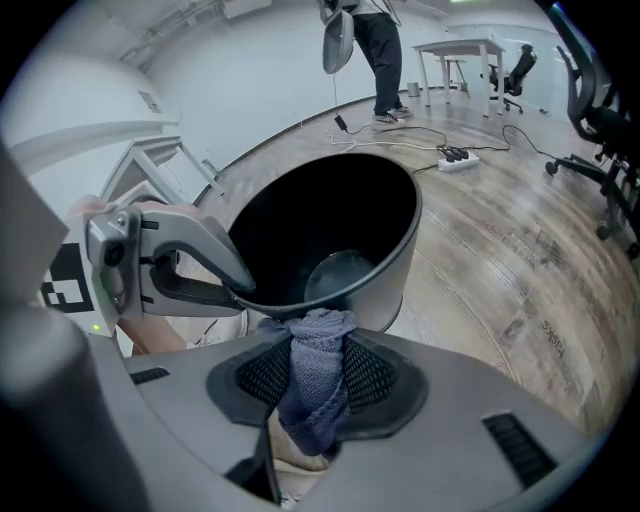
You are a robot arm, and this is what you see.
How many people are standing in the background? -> One
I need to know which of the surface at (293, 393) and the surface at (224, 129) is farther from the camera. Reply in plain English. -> Of the surface at (293, 393) and the surface at (224, 129), the more remote from the camera is the surface at (224, 129).
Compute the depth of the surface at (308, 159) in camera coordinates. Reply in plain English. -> The surface at (308, 159) is at a depth of 99.9 centimetres.
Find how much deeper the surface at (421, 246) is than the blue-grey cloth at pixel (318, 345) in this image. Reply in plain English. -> Measured from the camera, the surface at (421, 246) sits behind the blue-grey cloth at pixel (318, 345) by 24.0 centimetres.
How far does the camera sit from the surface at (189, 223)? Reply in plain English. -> The image puts the surface at (189, 223) at a depth of 9.5 centimetres.
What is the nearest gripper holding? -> A blue-grey cloth
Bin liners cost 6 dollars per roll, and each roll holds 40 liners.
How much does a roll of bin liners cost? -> A roll of bin liners costs 6 dollars.
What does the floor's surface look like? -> The floor has a wood-grain plank pattern.
